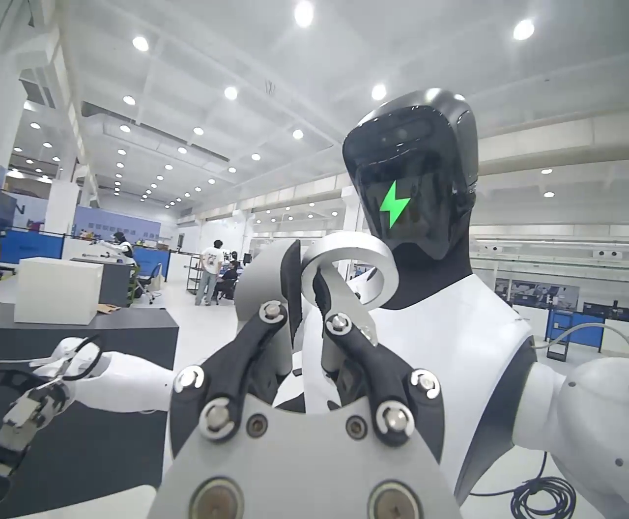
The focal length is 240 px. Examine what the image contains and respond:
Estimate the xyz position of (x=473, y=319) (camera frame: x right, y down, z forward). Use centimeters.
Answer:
(19.5, 6.6, 26.6)

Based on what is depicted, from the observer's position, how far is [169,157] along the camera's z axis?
21.475ft

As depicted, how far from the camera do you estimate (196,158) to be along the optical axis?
6.600m

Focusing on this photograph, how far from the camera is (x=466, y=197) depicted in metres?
0.292

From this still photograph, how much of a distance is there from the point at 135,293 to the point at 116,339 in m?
3.531

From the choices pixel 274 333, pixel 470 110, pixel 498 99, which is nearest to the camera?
pixel 274 333

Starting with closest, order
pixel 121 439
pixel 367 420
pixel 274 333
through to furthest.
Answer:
pixel 367 420
pixel 274 333
pixel 121 439

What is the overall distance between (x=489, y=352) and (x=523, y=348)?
45 millimetres

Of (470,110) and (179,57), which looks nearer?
(470,110)

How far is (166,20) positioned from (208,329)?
182.55 inches

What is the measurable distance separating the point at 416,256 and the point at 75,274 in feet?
3.883

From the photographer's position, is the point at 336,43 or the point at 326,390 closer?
the point at 326,390

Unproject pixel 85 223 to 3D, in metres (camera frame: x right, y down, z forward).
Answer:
(-5.461, -0.951, 5.525)

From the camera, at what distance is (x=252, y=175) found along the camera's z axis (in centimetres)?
722.3

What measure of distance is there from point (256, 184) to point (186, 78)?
11.668ft

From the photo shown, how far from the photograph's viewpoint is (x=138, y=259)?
4.140 m

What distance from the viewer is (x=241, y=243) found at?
24.234ft

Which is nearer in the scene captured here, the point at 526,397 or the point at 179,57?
the point at 526,397

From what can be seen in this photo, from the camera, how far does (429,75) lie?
11.099ft

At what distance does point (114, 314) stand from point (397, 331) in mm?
1280

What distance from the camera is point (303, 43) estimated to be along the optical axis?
3.277 metres

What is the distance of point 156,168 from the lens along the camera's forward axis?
22.800ft

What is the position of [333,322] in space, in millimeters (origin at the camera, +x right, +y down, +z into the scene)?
(11, 23, 89)
